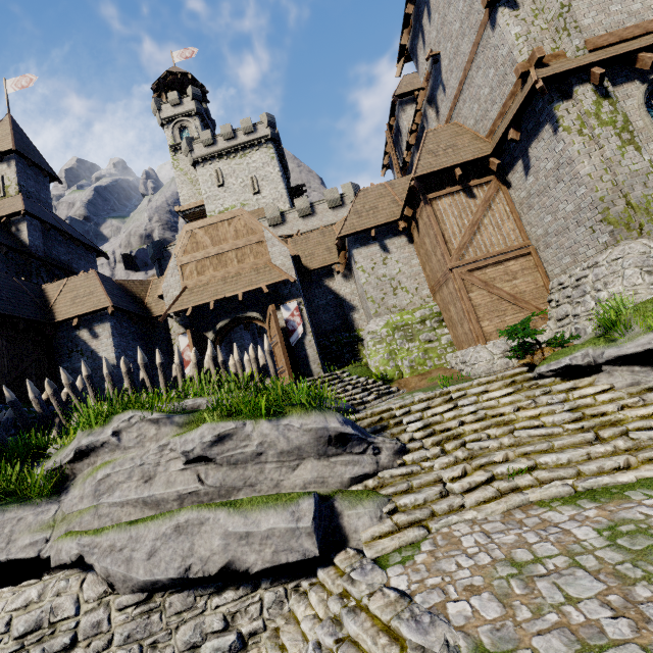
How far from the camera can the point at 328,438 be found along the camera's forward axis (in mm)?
6895

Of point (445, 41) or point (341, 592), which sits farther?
point (445, 41)

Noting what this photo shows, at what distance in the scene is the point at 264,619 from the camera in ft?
19.4

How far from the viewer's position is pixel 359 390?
11.6 meters

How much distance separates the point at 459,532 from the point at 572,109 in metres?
11.4

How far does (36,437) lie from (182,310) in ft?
23.5

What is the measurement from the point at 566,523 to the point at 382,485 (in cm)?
324

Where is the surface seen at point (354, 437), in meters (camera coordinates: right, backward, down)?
(0.61, -7.14, 2.42)

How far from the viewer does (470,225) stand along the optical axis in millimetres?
11984

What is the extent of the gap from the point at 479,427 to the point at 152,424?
7.51m

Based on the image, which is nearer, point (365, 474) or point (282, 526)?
point (282, 526)

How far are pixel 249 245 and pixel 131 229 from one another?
8030 centimetres

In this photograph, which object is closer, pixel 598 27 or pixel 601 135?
pixel 601 135

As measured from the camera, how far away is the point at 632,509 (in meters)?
4.91

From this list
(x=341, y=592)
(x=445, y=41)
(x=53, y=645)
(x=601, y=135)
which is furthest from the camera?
(x=445, y=41)

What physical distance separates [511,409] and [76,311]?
59.9ft

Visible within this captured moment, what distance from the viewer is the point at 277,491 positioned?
22.1 ft

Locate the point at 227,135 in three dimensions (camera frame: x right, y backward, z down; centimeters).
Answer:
(-1194, -3919, -2296)

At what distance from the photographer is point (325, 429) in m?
6.86

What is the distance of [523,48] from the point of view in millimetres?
10008

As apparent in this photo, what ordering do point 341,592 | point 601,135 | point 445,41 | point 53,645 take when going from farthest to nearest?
1. point 445,41
2. point 601,135
3. point 53,645
4. point 341,592

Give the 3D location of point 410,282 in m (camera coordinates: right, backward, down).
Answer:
(3.85, -14.92, -2.03)

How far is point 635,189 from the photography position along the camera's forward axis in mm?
8570
